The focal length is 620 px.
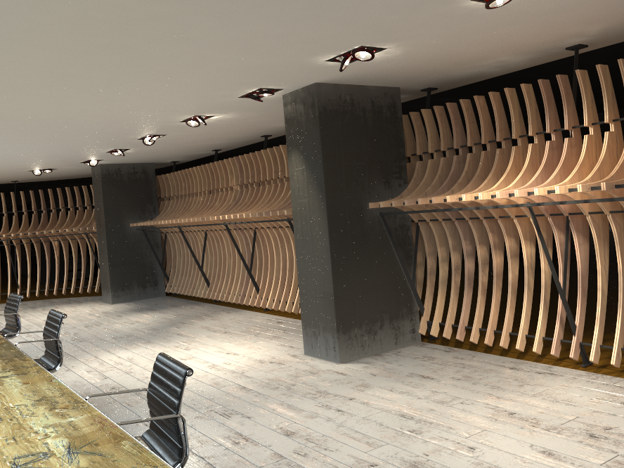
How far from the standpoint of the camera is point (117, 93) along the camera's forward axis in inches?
230

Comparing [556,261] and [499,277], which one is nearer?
[499,277]

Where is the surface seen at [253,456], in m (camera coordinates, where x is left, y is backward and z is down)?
(0.37, -4.04, 1.42)

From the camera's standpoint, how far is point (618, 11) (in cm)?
442

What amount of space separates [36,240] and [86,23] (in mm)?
11862

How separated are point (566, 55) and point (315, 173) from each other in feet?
8.63

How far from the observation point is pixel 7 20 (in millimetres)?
3580

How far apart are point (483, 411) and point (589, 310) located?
397 centimetres

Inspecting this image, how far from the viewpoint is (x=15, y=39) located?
12.9 ft

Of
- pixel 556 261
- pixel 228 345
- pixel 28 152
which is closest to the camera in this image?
pixel 228 345

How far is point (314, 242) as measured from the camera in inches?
250

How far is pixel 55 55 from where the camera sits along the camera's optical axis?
4.40 meters

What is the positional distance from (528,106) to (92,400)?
4731mm

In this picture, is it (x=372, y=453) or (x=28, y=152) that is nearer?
(x=372, y=453)

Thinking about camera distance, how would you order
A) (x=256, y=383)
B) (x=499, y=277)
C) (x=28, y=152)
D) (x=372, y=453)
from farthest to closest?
(x=28, y=152), (x=499, y=277), (x=256, y=383), (x=372, y=453)

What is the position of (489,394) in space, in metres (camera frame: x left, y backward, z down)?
(-1.37, -4.83, 1.24)

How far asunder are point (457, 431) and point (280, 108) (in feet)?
14.9

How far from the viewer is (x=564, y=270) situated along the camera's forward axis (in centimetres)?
524

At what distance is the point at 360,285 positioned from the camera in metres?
6.35

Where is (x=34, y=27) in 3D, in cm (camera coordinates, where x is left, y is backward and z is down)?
(168, -376, -125)

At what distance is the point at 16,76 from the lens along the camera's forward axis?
489cm

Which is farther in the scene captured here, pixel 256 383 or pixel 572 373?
pixel 256 383

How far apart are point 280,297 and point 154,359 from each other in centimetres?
268
